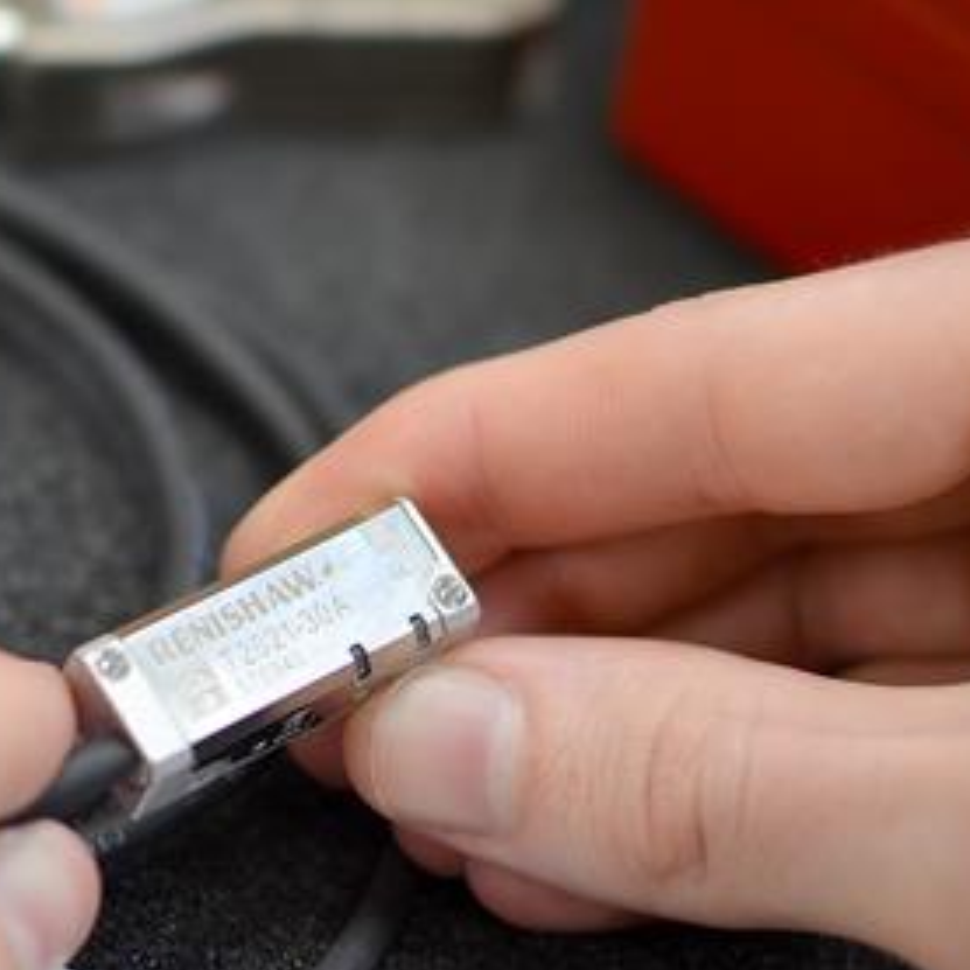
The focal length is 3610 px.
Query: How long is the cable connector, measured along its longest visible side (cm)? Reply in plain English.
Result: Somewhere around 3.5 cm.
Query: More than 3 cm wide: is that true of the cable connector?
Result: no
